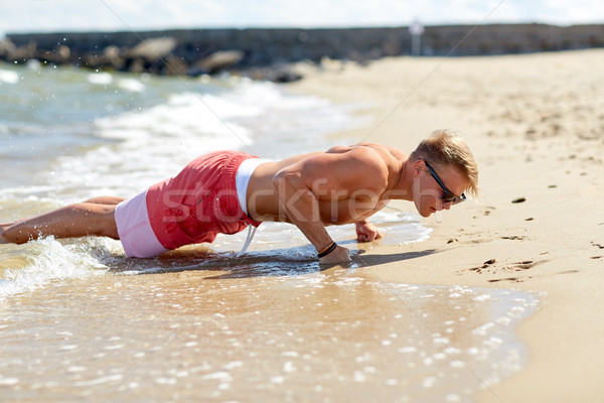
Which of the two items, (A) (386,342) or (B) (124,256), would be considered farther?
(B) (124,256)

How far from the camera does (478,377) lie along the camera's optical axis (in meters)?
1.81

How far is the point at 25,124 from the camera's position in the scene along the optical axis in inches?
408

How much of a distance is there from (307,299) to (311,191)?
0.73 meters

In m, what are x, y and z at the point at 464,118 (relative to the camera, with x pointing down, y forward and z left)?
(-1.06, 8.30, -2.08)

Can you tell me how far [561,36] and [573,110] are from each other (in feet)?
74.5

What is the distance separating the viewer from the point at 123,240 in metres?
3.65

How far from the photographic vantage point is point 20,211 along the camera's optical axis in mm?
4773

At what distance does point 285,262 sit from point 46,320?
129 cm

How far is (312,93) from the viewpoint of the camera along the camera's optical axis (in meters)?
17.9

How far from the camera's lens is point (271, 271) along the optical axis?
10.6 ft

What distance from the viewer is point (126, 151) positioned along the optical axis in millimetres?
7648

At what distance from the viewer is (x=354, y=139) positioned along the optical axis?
7500mm

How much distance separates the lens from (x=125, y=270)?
3.40m

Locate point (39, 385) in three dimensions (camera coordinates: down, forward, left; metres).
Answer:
(0.55, 1.92, 0.78)

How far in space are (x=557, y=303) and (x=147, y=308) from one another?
5.14 ft

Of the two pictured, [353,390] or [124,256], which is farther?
[124,256]

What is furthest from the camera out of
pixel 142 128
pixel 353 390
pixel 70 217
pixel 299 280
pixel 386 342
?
pixel 142 128

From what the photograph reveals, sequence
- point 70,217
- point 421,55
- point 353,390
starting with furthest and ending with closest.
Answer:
1. point 421,55
2. point 70,217
3. point 353,390

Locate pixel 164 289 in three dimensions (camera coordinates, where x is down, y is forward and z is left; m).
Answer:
(0.40, 2.95, 0.62)

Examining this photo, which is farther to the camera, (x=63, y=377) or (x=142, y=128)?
(x=142, y=128)

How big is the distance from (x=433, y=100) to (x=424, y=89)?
10.3ft

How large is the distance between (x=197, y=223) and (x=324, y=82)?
19.0 m
